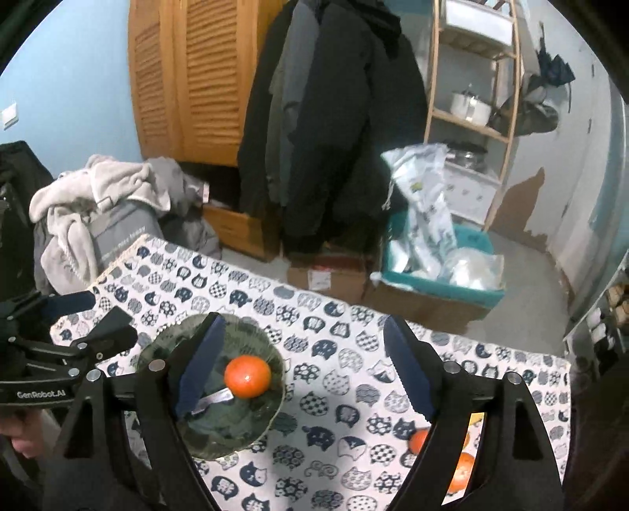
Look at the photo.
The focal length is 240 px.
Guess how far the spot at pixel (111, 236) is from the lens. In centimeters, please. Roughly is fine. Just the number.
49
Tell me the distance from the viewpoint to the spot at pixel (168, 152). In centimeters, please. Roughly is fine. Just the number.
88
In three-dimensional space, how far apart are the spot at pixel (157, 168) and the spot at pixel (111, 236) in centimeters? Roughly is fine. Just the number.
38
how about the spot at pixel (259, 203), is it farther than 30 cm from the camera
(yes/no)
yes
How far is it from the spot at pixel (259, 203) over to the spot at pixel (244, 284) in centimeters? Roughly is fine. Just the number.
34
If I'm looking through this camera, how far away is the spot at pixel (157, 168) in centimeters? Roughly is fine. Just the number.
75
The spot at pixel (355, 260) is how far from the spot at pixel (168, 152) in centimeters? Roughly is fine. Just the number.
91
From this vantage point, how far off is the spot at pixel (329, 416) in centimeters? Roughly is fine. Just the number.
28
